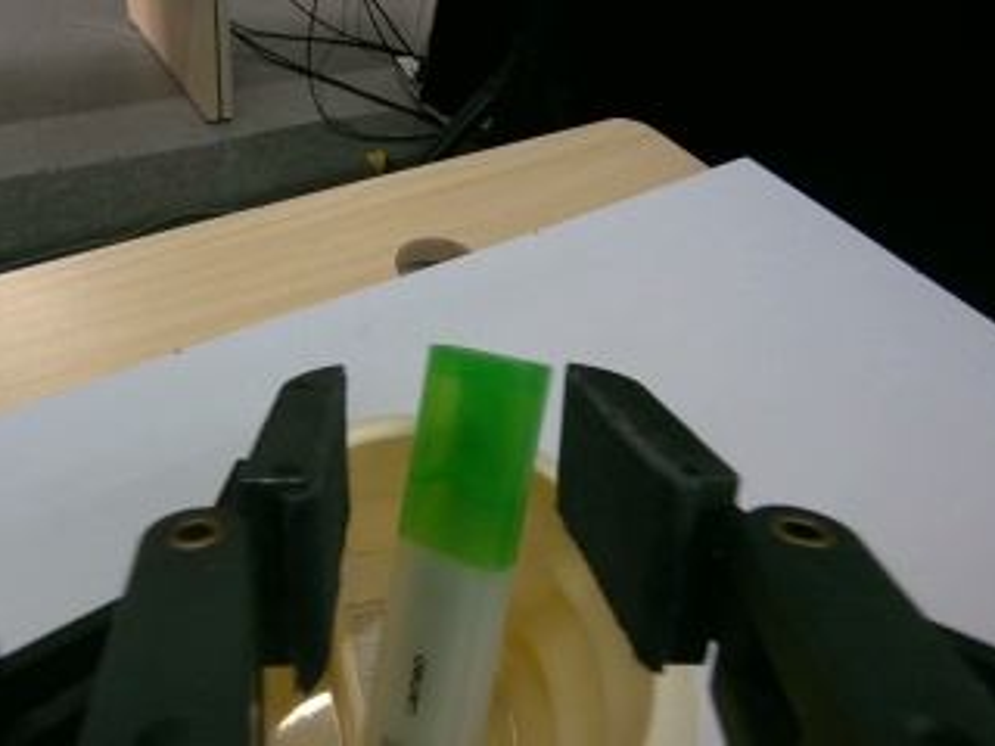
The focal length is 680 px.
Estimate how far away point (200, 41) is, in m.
1.52
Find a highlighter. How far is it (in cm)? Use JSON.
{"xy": [477, 455], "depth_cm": 10.8}
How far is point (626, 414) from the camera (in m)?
0.09
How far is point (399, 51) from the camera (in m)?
1.91
